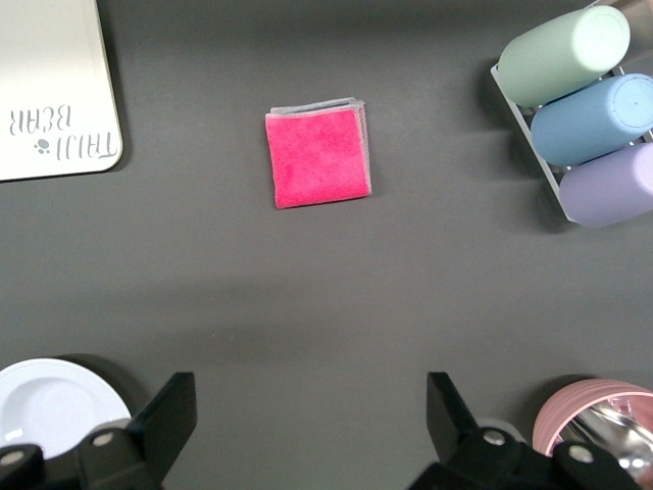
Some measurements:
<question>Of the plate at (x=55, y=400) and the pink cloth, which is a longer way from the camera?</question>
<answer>plate</answer>
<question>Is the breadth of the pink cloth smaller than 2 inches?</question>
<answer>No.</answer>
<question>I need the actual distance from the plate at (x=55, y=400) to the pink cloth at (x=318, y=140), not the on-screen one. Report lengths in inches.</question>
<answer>20</answer>
